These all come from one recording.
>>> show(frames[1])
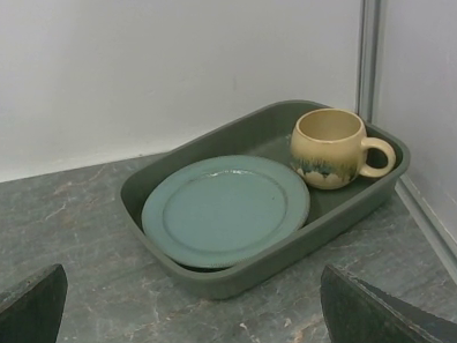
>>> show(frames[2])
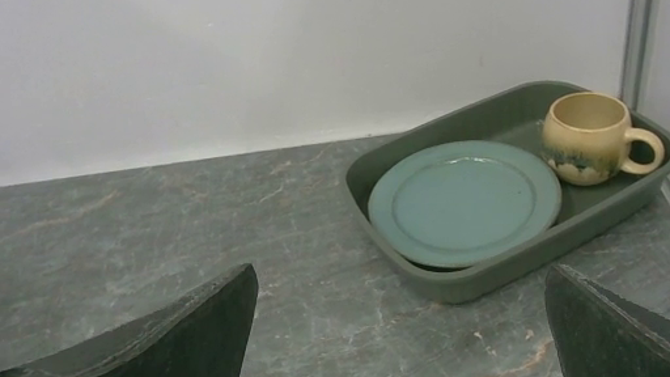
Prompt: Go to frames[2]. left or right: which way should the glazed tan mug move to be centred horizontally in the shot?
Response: left

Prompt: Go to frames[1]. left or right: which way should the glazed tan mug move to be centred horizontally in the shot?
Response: left

